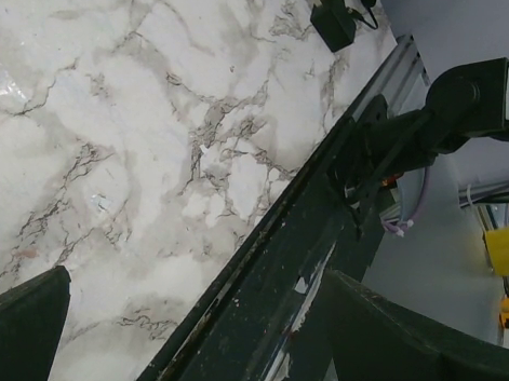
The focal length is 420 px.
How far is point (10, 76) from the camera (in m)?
0.207
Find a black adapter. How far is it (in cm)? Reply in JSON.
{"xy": [333, 23], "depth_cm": 44.2}
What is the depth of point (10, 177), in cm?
20.0
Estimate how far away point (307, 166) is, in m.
0.398
